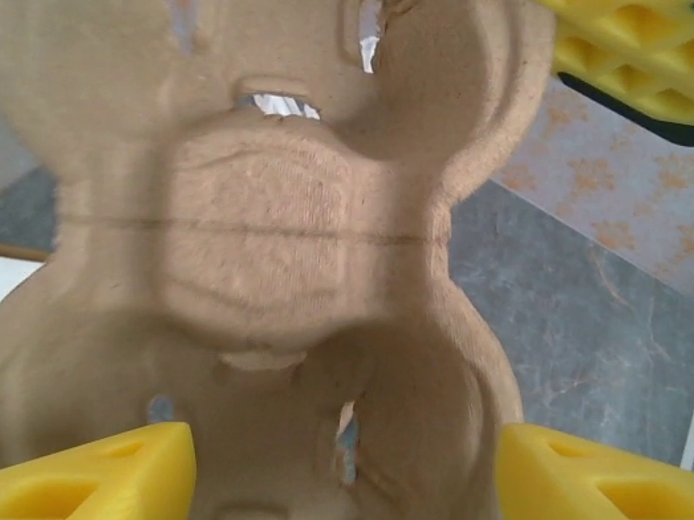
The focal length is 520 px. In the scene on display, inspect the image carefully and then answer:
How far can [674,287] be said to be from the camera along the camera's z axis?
0.610 m

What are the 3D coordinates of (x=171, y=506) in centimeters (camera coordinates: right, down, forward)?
(-2.8, 3.9, 8.3)

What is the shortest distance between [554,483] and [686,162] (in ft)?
1.974

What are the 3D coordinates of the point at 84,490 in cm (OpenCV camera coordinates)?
(-3.6, 3.1, 7.0)

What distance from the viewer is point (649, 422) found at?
51.5 centimetres

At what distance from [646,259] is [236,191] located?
694 millimetres

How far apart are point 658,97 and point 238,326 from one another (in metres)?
0.105

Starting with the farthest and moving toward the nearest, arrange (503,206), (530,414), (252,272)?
(503,206) → (530,414) → (252,272)

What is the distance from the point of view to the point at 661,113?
11.9cm

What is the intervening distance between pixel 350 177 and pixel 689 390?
587mm

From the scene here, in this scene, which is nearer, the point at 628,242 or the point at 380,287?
the point at 380,287

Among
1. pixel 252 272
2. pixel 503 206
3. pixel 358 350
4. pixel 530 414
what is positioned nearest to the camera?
pixel 252 272

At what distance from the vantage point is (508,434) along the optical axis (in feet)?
0.288

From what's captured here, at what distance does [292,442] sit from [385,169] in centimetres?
6.4

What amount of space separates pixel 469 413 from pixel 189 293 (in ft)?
0.181

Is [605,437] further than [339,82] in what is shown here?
Yes

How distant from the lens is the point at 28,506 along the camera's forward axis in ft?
0.227

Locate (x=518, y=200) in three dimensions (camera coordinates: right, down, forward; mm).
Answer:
(208, -72, 636)

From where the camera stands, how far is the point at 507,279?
1.884ft

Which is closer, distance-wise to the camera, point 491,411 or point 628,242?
point 491,411

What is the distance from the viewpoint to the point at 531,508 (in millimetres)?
79

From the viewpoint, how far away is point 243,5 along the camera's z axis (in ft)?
0.391

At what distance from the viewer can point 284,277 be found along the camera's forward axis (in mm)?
93
